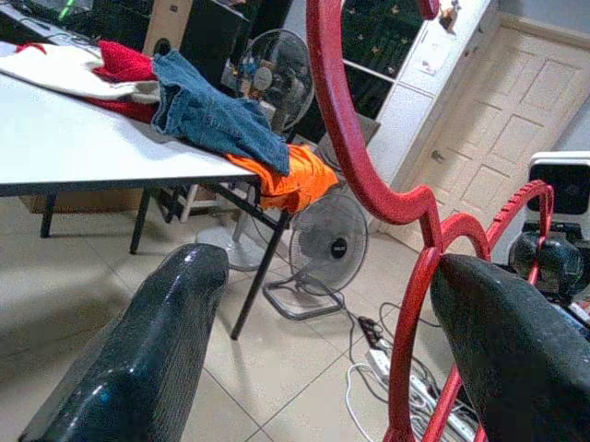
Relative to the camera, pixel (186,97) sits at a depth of 0.71 m.
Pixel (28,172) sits 0.44 m from the camera.
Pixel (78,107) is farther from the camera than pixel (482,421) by 0.64 m.
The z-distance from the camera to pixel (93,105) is 0.77 m.
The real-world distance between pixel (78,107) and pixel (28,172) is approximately 0.34 m.
